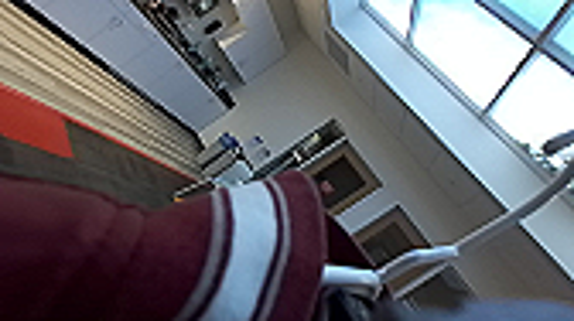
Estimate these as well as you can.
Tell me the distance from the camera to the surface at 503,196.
3.10 m
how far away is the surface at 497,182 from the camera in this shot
3.16 m
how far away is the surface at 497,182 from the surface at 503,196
0.15 m
